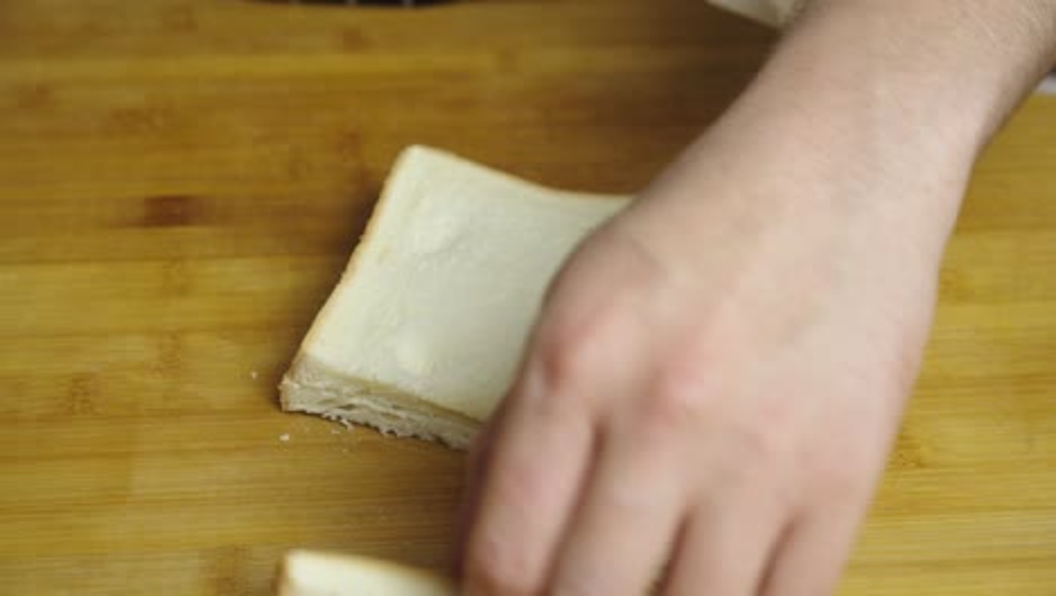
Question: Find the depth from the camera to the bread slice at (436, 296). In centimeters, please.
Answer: 61.6 cm, roughly.

